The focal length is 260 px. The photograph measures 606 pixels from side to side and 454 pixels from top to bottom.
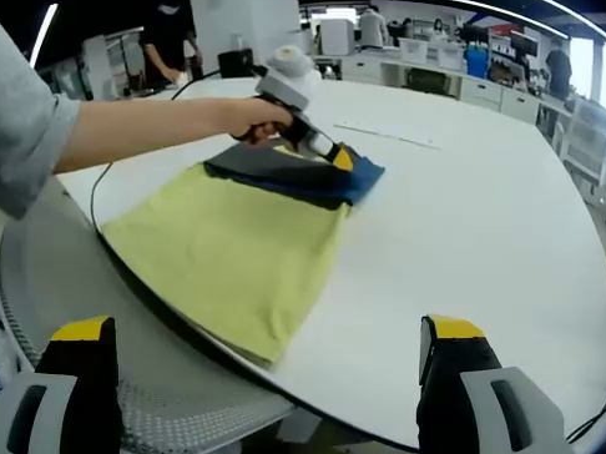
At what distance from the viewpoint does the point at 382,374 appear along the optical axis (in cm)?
20.7

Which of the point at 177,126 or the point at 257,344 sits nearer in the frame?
the point at 257,344

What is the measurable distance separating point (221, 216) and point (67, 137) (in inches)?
9.78

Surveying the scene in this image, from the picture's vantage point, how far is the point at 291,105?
0.991ft

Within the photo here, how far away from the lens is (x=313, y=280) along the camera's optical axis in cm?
29.0

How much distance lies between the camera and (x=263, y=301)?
0.271 metres

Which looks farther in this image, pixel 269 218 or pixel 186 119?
pixel 269 218

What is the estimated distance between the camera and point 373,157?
1.675 feet

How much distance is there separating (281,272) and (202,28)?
364.8 centimetres

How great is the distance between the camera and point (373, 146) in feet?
1.808

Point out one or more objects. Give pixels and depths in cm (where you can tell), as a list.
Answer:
- round white table (473, 242): 31.9 cm
- grey mesh chair (124, 404)
- garment (223, 248): 33.2 cm

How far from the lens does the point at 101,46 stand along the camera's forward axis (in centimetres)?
351.0

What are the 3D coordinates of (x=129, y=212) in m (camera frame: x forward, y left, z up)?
(0.400, 0.311, 0.021)

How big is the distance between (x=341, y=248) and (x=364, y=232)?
0.147ft

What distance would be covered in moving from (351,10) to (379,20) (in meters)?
0.880

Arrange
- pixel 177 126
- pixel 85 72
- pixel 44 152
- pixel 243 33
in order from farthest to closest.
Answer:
pixel 85 72 > pixel 243 33 > pixel 177 126 > pixel 44 152

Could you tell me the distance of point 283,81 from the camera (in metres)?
0.285

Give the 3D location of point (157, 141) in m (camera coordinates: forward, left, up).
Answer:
(0.247, 0.158, 0.093)
